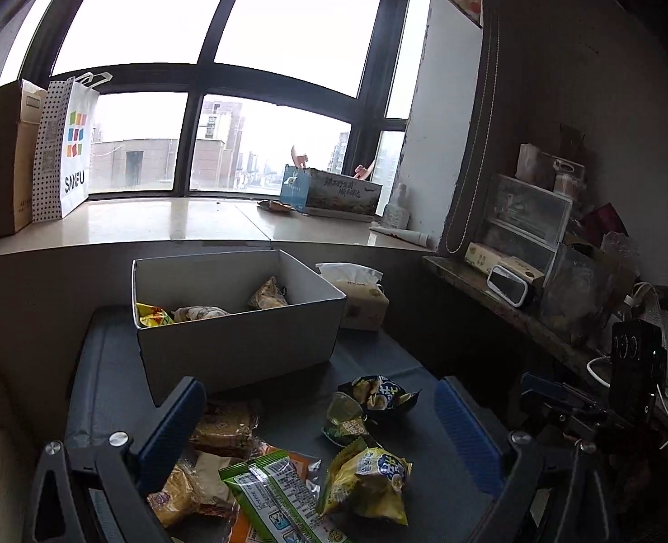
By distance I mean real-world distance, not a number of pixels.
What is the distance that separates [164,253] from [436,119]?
926 millimetres

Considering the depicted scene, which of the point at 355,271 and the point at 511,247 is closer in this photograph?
the point at 355,271

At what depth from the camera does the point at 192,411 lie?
84 millimetres

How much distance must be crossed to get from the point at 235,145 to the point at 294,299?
0.77m

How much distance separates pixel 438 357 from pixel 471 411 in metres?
1.20

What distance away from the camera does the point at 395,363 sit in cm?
47.8

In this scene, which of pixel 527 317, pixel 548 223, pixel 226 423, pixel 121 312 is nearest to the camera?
pixel 226 423

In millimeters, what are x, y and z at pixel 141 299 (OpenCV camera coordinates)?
(-327, 41, 389)

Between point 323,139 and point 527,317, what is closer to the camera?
point 527,317

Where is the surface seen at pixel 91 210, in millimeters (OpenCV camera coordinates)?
(-707, -207, 572)

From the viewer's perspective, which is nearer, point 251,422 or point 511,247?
point 251,422

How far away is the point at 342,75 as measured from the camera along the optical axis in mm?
1011

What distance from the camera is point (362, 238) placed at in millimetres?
776

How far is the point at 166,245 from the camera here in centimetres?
45.3

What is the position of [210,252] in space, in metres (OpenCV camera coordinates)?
(-0.239, -0.042, 0.505)

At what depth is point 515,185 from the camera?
0.78 m

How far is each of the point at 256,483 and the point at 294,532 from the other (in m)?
0.06

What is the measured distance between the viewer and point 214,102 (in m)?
0.84

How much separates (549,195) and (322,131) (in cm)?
93.2

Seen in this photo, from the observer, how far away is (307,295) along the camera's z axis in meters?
0.49

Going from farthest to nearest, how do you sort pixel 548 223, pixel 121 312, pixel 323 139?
1. pixel 323 139
2. pixel 548 223
3. pixel 121 312

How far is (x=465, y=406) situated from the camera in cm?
8.1

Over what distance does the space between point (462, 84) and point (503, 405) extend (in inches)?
53.19
